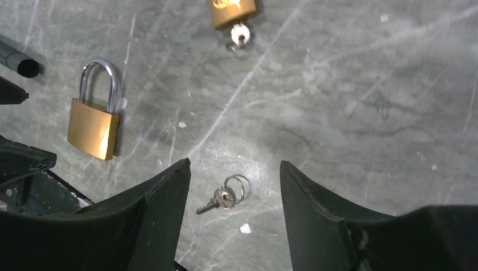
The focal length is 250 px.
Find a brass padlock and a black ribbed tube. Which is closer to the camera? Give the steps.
Brass padlock: pixel (93, 118), depth ≈ 24.9 cm
Black ribbed tube: pixel (15, 60), depth ≈ 28.9 cm
Depths: 24.9 < 28.9
Closer: brass padlock
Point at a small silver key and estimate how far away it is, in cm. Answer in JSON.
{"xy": [223, 200], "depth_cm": 21.0}
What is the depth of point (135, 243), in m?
0.074
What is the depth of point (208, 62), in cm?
20.6
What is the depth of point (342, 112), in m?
0.166
